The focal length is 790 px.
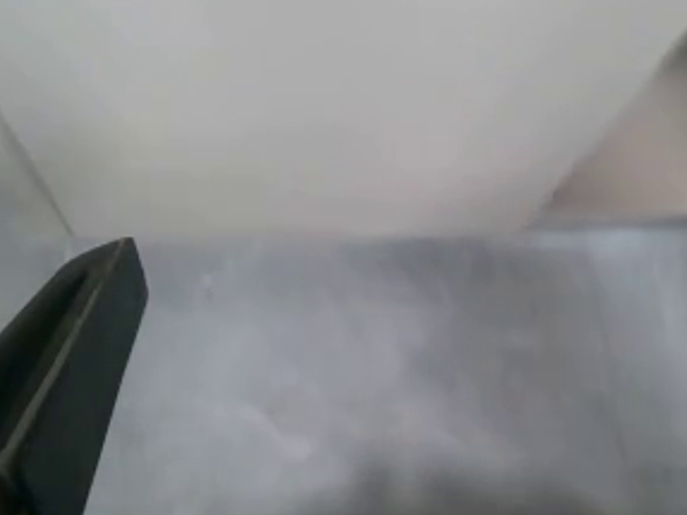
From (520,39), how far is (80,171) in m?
0.30

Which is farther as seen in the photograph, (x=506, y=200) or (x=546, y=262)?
(x=546, y=262)

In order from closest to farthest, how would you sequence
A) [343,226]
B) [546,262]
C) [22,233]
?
1. [22,233]
2. [343,226]
3. [546,262]

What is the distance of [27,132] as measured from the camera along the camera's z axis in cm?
48.3

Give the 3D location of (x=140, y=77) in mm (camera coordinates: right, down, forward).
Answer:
(-111, -98, 436)

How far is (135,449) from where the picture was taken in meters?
0.72

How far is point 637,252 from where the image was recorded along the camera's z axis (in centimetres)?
85.4

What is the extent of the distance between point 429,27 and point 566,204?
353 mm

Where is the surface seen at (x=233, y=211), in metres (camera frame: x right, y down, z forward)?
(-0.087, -0.036, 0.625)

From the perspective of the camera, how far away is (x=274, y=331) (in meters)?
0.78

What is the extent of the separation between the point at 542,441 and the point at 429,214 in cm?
27.8

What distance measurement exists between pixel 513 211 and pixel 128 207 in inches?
12.50

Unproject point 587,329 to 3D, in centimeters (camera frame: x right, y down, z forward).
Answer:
(26.0, 7.6, 81.7)

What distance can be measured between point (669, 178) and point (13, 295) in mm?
580

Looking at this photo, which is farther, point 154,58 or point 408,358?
point 408,358

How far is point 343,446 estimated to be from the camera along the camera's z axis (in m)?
0.75

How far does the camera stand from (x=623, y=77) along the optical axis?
473mm

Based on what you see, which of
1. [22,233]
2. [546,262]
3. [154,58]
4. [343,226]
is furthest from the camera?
[546,262]

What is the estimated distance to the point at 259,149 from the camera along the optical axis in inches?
20.82

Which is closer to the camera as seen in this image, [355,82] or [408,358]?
[355,82]

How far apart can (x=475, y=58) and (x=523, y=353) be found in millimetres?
432

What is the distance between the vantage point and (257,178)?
57.0cm

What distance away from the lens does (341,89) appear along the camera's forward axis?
0.46 m
